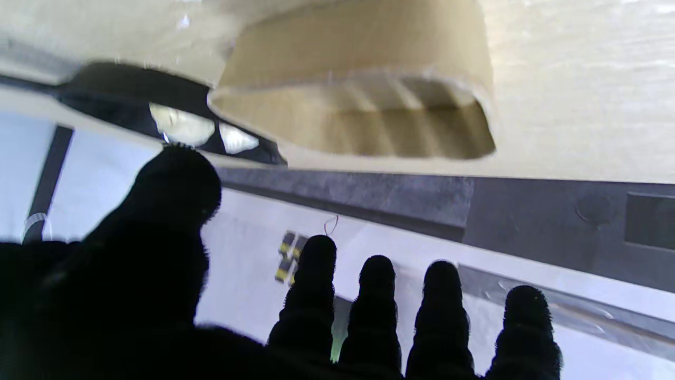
true distance the box at x=358, y=89 to the spot at x=153, y=91	0.175m.
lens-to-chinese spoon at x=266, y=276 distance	Can't see any chinese spoon.
